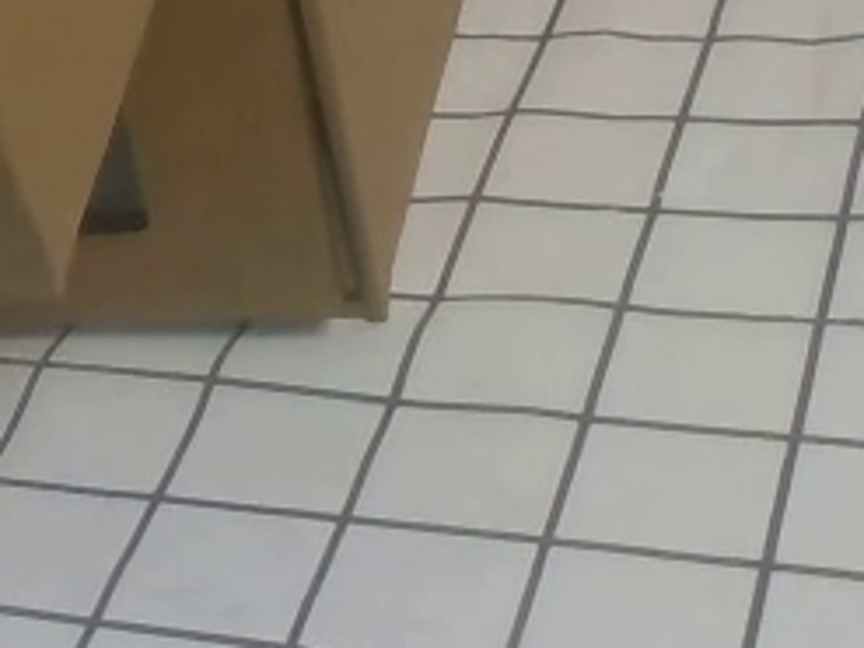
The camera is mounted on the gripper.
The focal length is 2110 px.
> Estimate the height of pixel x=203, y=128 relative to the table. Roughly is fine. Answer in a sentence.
Its height is 68 millimetres.
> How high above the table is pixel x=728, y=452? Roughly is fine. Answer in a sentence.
Its height is 0 millimetres.
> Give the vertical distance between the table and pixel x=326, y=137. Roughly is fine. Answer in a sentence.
Its height is 59 millimetres.
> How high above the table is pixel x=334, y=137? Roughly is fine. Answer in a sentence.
It's 59 millimetres up.
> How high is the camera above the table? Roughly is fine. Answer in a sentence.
It's 343 millimetres up.
